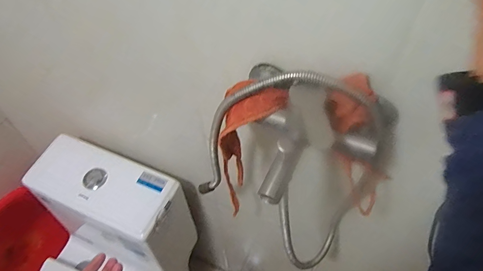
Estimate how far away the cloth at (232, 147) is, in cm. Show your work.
Endpoints: (288, 93), (233, 214)
Physical span ≈ 22.3 cm
Span in the image = sqrt((288 - 233)^2 + (214 - 93)^2) = 133 px
Focal length ≈ 340 px
Depth = focal length * physical span / span in the image = 340 * 22.3 / 133 = 57.0 cm
